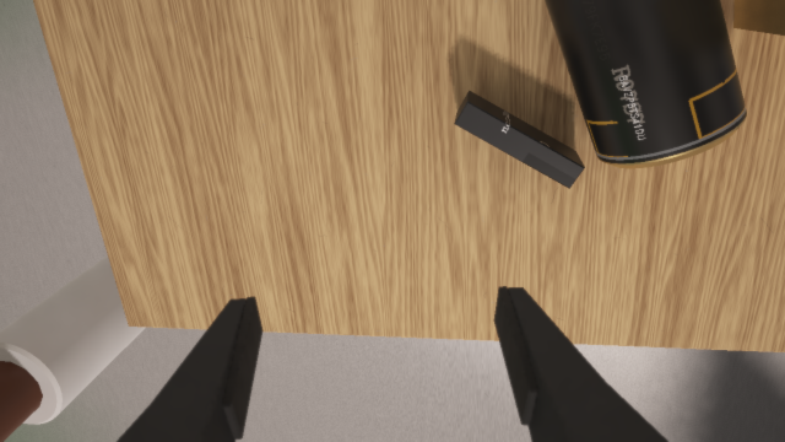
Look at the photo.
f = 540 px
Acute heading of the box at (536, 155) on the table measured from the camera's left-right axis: 28°
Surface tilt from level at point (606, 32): 30°
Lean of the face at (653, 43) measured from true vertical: 85°
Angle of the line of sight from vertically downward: 25°
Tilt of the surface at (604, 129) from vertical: 31°
